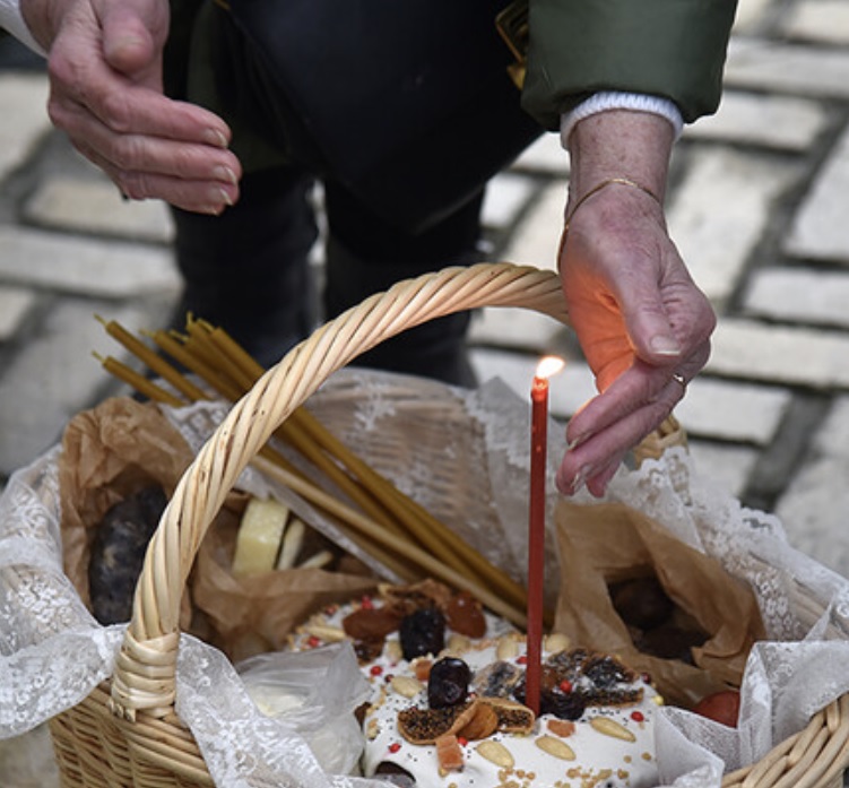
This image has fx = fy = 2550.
Tell me how far into the scene the bundle of thin beeswax candles sits, measured from the camera. Use meters.
Somewhere near 1.47 metres.

How much is the distance from the point at x=86, y=232 to the crumpled paper at x=213, y=589? Use meters.
Around 0.71 metres.

Which object has the greater depth, the point at x=53, y=418 or the crumpled paper at x=213, y=589?
The point at x=53, y=418, it's more distant.

In this image, which is closer: the point at x=31, y=502 or the point at x=86, y=232?
That would be the point at x=31, y=502.

how far away is the lit candle at x=538, y=529 from the camera in this shot
Use meters.
About 1.28 metres from the camera.

What's the range from the camera to the point at x=500, y=288? Use meters.
The camera is 1.29 metres from the point at x=500, y=288.

Checking: how far is the lit candle at x=538, y=529 from the bundle of thin beeswax candles at x=326, y=452? Use meters.
Estimated: 0.23 metres.

